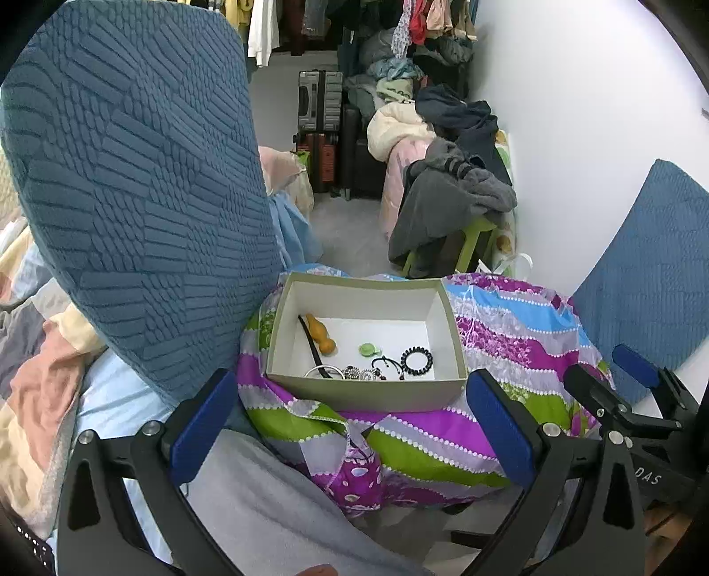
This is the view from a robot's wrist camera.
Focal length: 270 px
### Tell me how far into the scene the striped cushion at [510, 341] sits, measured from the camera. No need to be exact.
Roughly 0.47 metres.

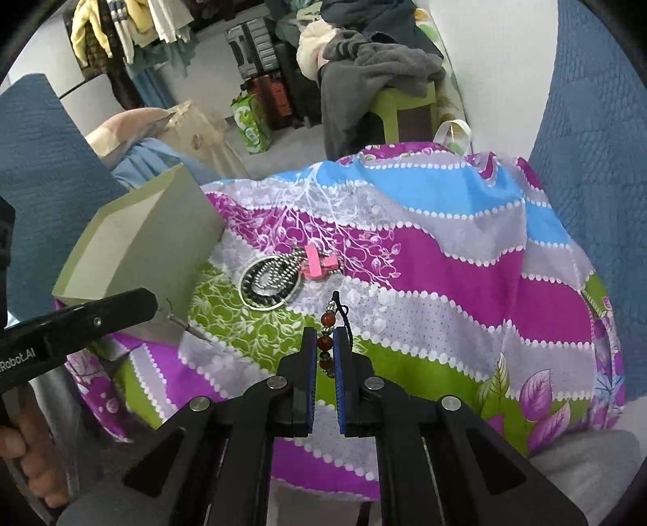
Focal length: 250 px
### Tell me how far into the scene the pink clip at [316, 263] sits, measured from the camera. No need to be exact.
Roughly 0.23 metres.

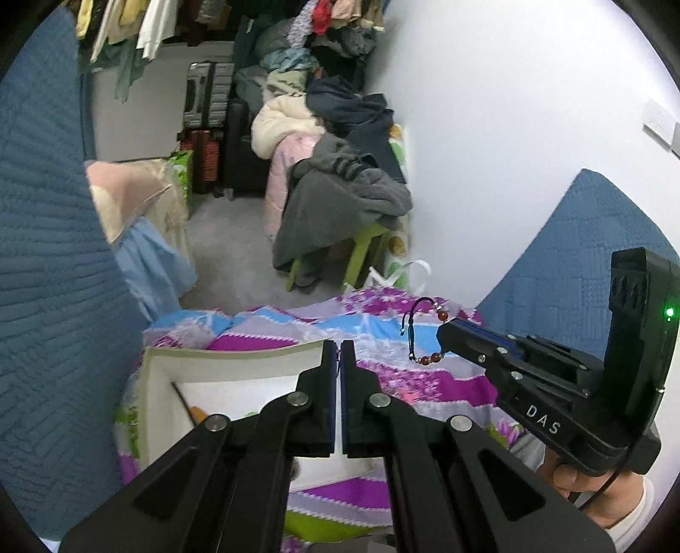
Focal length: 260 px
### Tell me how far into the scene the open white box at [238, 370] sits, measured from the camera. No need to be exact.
Roughly 0.32 metres.

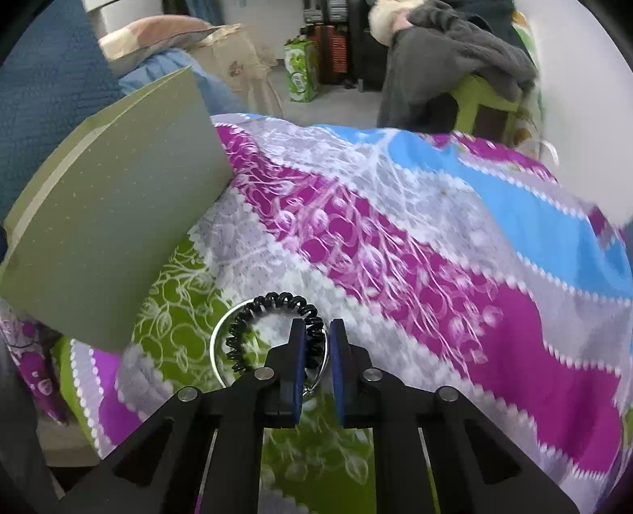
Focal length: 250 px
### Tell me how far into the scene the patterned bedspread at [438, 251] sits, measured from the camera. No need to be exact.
Roughly 0.15 metres.

